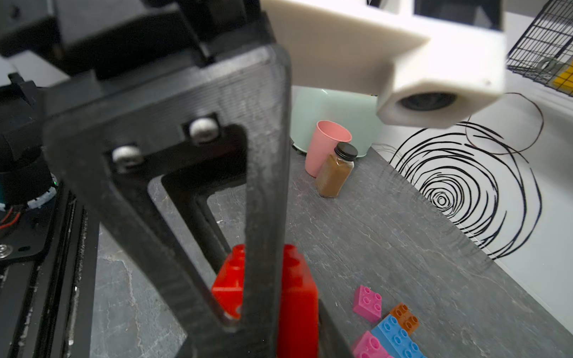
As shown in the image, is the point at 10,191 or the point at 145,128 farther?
the point at 10,191

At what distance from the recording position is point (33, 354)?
0.198m

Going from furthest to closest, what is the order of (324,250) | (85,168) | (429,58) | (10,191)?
1. (324,250)
2. (10,191)
3. (429,58)
4. (85,168)

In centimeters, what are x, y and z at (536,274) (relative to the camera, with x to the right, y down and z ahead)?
(46.8, 16.9, 50.3)

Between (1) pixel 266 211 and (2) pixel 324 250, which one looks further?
(2) pixel 324 250

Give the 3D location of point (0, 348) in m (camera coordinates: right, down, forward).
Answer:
(-0.261, 0.145, 0.192)

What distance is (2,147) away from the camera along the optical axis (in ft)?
0.718

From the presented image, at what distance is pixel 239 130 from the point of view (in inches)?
2.21

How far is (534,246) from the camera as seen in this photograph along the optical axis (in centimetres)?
50.5

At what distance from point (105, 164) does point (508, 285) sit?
67.2cm

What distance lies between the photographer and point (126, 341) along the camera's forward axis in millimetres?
231

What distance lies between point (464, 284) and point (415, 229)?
0.115m

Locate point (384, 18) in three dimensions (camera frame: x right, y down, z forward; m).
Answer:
(0.029, -0.046, 0.075)

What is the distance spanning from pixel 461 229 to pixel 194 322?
689 mm

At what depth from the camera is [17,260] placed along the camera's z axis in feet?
0.774

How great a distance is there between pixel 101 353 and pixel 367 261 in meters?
0.381

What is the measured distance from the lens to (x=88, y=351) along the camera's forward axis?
0.216 m

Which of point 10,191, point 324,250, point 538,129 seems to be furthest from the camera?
point 538,129

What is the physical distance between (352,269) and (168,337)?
0.920ft

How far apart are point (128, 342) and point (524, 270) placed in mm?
685

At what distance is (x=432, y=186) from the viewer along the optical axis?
0.646m

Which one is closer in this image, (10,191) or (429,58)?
(429,58)

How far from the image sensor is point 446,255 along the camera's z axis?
1.660 feet
